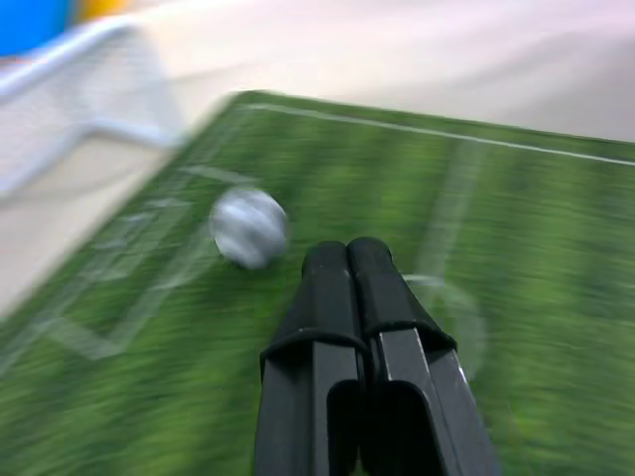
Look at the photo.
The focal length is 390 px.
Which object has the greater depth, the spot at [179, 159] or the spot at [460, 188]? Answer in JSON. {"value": "spot at [179, 159]"}
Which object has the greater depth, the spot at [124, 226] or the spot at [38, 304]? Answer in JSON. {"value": "spot at [124, 226]"}
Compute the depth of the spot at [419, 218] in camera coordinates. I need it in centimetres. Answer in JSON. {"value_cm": 14}
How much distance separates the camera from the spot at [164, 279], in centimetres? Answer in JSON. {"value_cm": 14}
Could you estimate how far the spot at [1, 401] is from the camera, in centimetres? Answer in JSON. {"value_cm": 11}
